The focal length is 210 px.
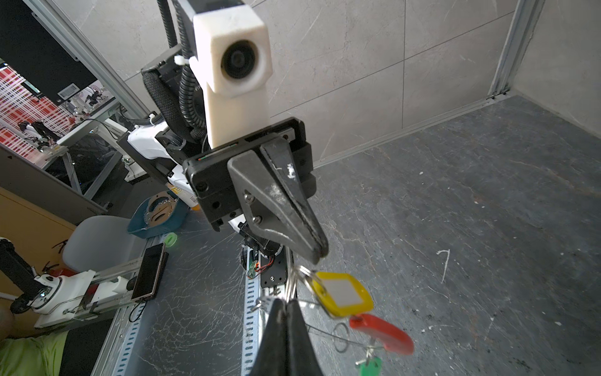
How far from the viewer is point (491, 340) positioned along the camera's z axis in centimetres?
33.3

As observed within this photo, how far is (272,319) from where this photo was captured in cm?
7.8

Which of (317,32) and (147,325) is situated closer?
(317,32)

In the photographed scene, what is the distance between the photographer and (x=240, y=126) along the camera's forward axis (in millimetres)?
159

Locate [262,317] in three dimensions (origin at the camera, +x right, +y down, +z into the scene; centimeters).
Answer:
(-5.6, 27.7, 48.2)

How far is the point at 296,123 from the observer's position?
0.581 feet

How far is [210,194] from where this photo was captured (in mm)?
153

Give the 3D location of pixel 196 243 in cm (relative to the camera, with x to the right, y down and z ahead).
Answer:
(-30.4, 17.4, 70.5)

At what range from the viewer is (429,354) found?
13.75 inches

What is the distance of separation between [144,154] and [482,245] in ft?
2.242

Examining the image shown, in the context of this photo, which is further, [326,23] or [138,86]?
[138,86]

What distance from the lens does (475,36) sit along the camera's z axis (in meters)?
0.562

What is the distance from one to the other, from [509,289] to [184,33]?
0.556m

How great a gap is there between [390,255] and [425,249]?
69 mm

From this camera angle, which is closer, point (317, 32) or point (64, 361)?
point (317, 32)

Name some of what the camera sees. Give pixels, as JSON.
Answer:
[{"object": "red sleeve", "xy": [382, 332]}]

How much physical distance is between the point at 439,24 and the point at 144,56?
0.753m

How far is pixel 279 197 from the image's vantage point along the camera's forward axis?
4.95 inches
